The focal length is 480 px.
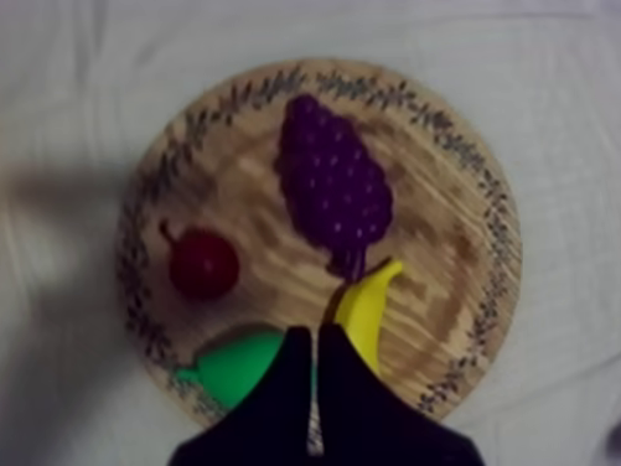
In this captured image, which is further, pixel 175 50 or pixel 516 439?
pixel 516 439

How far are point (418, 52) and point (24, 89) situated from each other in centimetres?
33.9

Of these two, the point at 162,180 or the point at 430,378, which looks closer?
the point at 162,180

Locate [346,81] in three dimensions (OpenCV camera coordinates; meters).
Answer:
(0.029, -0.120, 0.366)

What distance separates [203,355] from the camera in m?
0.332

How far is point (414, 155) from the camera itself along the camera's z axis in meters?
0.376

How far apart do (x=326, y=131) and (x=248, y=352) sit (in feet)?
0.527

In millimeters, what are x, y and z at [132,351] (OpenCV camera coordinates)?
(-140, 93, 351)

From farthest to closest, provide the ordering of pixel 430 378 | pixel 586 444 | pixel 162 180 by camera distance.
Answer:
pixel 586 444 → pixel 430 378 → pixel 162 180

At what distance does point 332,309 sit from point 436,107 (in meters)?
0.183

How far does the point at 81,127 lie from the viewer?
348mm

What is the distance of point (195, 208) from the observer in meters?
0.354

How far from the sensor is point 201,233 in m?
0.324

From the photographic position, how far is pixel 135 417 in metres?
0.350

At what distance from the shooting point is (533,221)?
0.396 meters

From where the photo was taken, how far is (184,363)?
1.139 feet

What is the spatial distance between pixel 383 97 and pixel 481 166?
0.324 ft

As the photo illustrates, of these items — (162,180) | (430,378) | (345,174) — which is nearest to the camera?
(345,174)

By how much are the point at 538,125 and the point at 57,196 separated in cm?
42.1

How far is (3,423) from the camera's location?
13.06 inches

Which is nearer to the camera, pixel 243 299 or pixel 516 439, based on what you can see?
pixel 243 299

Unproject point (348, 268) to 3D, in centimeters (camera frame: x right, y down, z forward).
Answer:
(2.9, 2.6, 35.6)

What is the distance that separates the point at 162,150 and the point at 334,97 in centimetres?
13.8
